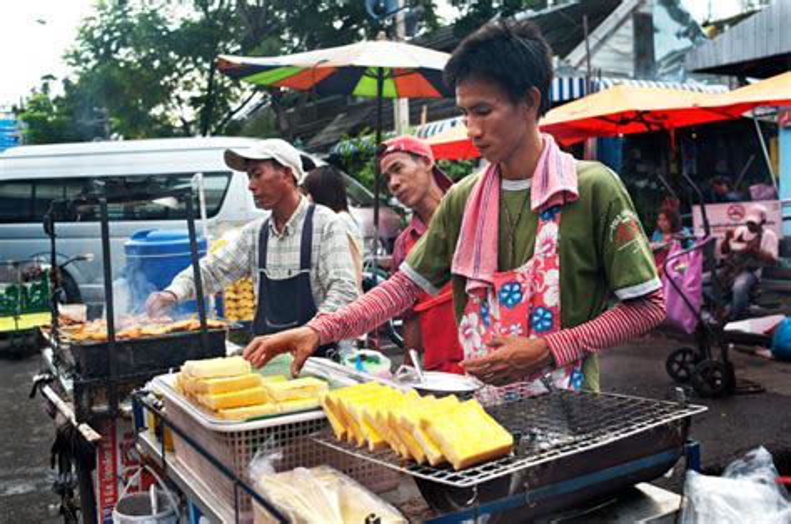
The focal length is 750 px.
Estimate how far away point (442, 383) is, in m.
1.92
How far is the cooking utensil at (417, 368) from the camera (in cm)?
198.8
